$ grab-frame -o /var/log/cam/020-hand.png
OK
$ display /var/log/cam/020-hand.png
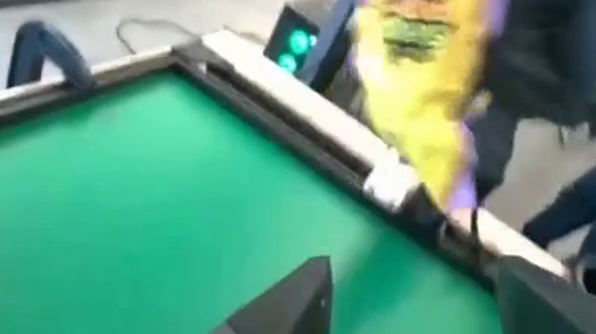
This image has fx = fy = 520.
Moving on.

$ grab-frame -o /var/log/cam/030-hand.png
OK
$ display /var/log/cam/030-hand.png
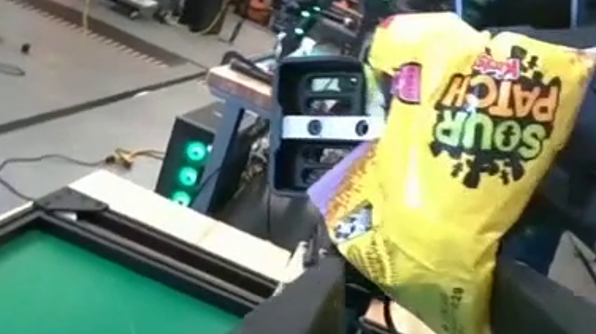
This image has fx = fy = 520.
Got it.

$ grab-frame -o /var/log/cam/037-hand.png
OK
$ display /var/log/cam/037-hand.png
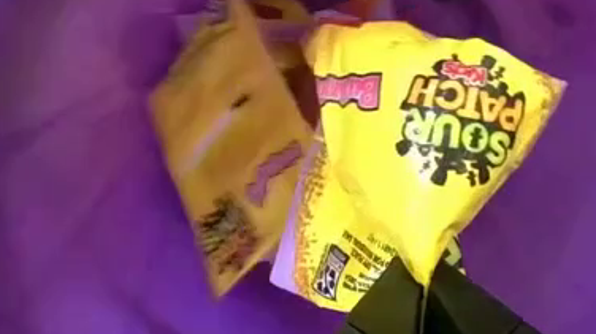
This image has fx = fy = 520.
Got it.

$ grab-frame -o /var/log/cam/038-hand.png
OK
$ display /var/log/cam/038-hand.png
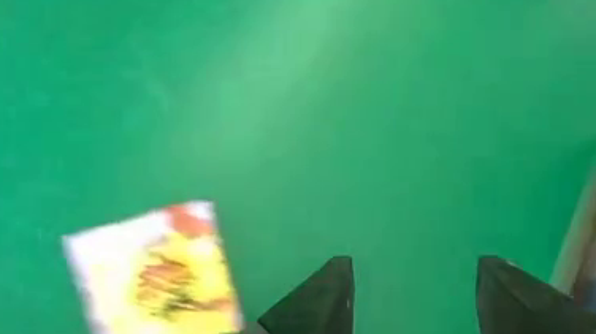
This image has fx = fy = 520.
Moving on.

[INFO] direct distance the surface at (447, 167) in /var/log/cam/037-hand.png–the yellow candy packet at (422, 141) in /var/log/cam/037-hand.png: 0.6 cm
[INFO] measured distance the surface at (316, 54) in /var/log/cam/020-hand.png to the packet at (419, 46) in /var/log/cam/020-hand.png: 179.6 cm
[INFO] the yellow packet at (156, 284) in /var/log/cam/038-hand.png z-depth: 32.4 cm
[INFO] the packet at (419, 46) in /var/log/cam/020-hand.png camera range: 15.0 cm
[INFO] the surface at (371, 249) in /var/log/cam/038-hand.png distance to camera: 36.8 cm
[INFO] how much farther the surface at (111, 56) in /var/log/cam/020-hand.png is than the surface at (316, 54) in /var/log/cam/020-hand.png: 40.5 cm
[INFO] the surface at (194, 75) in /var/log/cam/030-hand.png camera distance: 470.9 cm
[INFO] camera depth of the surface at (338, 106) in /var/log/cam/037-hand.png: 10.3 cm
